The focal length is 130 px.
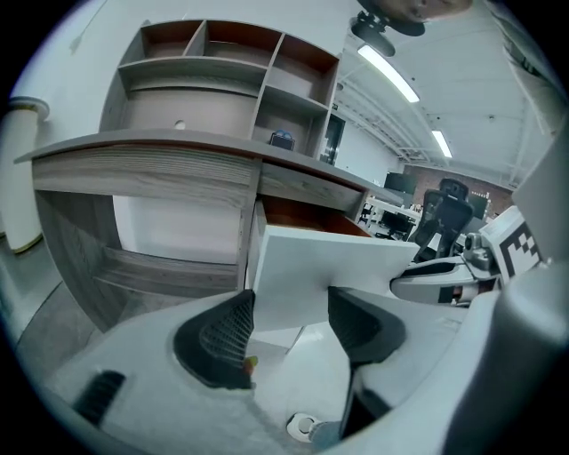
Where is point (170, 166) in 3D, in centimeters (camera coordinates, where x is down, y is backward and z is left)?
(-7.2, -12.9, 14.7)

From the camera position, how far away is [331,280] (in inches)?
4.08

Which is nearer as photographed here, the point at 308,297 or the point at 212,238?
the point at 308,297

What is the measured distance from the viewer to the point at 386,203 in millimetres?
1924

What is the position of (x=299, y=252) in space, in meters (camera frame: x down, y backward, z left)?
(0.018, -0.084, -0.007)

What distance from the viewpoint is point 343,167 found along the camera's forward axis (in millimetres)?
3349

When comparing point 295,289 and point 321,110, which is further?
point 321,110

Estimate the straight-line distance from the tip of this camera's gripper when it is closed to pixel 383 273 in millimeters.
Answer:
97

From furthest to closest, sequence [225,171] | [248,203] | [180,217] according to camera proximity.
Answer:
[180,217] > [248,203] > [225,171]

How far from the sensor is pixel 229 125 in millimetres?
435

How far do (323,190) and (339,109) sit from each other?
3606mm

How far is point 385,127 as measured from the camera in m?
2.563

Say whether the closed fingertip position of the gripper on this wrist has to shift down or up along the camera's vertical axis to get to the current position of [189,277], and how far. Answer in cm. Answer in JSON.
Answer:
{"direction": "down", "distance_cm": 14.4}

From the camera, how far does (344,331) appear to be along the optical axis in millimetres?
66

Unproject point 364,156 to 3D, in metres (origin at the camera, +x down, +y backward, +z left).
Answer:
(-1.958, -3.341, -2.228)

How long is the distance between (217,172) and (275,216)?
14.6 cm

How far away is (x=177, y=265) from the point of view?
41.3 cm

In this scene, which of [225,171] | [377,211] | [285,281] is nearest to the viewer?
[285,281]

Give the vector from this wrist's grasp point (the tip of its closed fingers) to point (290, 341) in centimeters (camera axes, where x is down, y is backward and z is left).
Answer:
(38.5, -29.7, -0.1)

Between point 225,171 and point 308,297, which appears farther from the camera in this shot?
point 225,171

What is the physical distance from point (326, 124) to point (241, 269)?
54.3 centimetres

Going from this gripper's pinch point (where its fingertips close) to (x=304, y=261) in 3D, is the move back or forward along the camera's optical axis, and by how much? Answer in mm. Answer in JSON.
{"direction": "back", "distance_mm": 22}

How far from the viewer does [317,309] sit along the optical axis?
119 mm

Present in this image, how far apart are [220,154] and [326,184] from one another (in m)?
0.165

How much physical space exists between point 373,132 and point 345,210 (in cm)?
421.1

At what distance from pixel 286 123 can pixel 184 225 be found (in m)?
0.573

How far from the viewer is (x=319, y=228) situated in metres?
0.292
